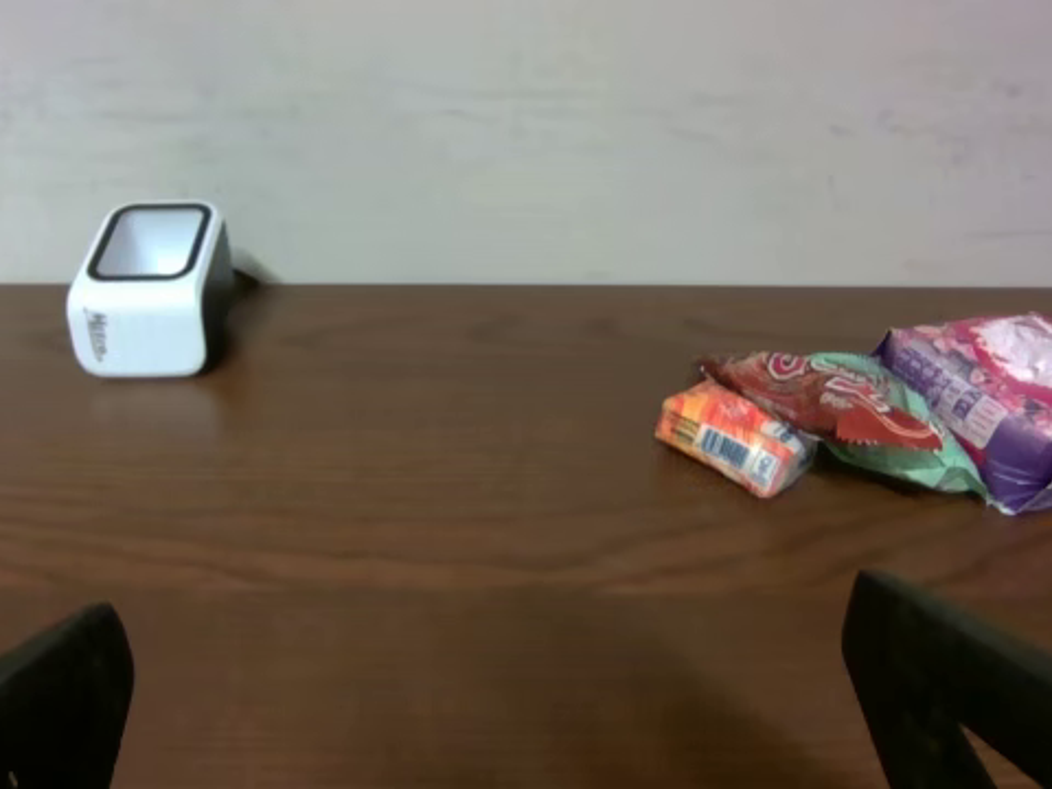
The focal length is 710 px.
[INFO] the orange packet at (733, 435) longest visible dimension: 7.9 cm
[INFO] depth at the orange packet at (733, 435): 37.8 cm
